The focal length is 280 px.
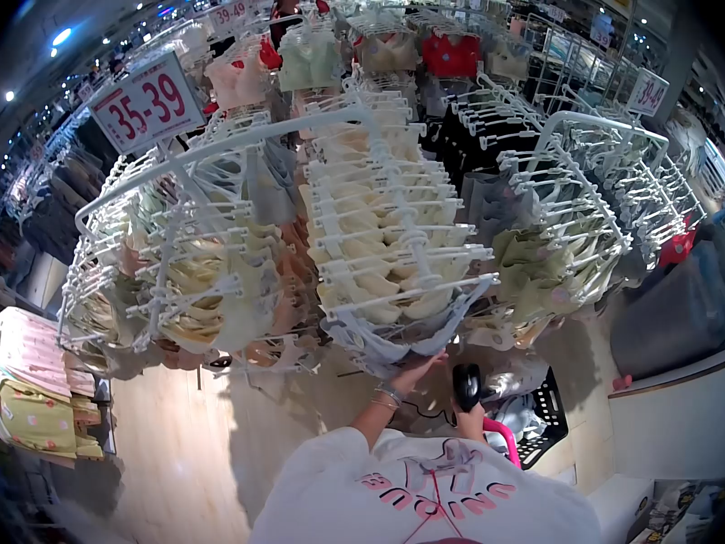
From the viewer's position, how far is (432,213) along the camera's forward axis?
52.1 centimetres

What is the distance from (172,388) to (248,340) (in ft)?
4.859

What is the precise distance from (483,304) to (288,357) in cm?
77.2

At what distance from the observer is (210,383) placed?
4.619ft

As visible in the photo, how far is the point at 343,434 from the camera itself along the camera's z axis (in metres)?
0.448

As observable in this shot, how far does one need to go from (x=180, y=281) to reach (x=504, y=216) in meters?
0.777

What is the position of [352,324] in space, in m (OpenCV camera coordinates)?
(-0.015, 0.079, 0.421)

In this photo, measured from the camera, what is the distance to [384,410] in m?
0.486

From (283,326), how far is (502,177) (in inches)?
28.36

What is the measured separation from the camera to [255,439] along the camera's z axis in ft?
4.156

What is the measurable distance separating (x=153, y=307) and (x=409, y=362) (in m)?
0.493

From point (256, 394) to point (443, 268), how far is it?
136.0cm

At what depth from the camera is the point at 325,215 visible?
46.1 cm

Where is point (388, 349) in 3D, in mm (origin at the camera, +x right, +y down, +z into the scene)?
(47, 137, 479)

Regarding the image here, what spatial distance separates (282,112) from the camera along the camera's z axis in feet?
4.759

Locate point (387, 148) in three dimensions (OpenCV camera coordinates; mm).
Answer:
(45, -221, 463)

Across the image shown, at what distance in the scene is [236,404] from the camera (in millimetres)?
1370

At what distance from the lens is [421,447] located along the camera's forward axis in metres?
0.436
